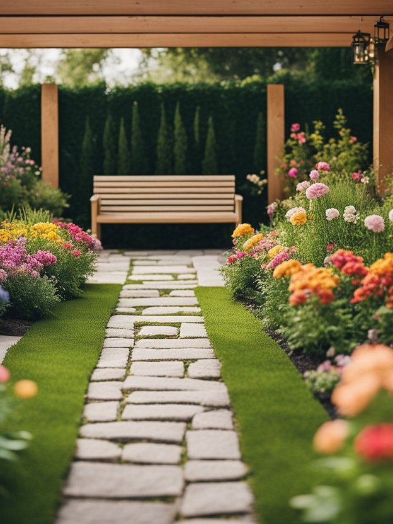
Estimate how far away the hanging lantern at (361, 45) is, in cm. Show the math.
Opposite edges: (360, 30), (360, 64)
Actual span ≈ 30.7 cm
Apparent span = 64 - 30 = 34 px
Focal length ≈ 880 px
Distance = focal length · actual span / apparent span = 880 · 30.7 / 34 = 794.6 cm
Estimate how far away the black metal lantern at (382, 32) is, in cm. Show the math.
Opposite edges: (381, 16), (379, 45)
Actual span ≈ 26.6 cm
Apparent span = √((381 - 379)² + (45 - 16)²) = 29 px
Distance = focal length · actual span / apparent span = 880 · 26.6 / 29 = 807.2 cm
